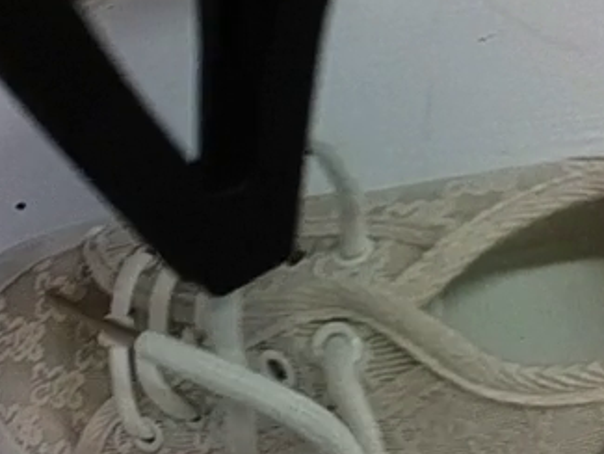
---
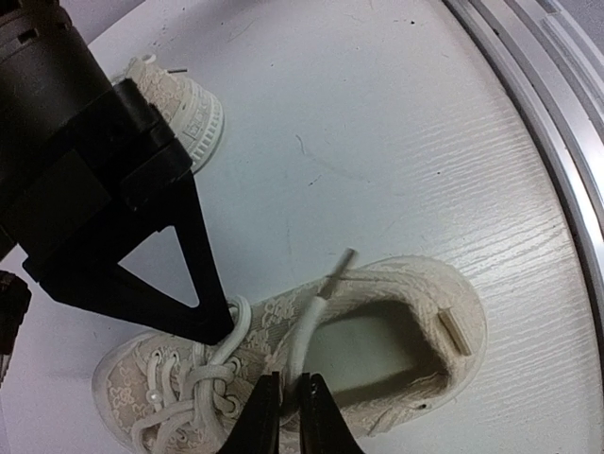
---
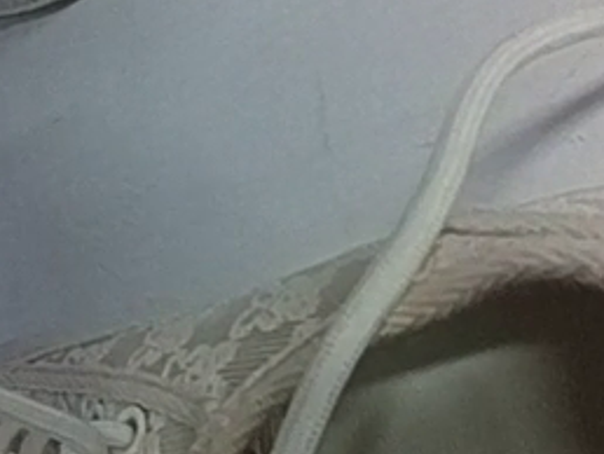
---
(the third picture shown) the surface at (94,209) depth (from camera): 23 centimeters.
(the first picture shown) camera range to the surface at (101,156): 6 centimeters.
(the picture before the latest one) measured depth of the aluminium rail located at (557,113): 15 centimeters.
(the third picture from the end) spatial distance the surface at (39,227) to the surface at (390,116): 14 centimeters.
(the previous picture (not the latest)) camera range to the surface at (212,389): 11 centimeters.
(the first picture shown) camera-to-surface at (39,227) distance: 24 centimeters.
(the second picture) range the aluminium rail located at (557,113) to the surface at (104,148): 23 centimeters.
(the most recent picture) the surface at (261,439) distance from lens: 11 centimeters.
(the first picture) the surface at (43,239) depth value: 18 centimeters.
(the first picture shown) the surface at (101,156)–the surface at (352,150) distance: 16 centimeters.
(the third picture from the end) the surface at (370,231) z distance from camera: 12 centimeters.
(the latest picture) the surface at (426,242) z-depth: 10 centimeters.
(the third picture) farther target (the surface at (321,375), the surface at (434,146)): The surface at (434,146).
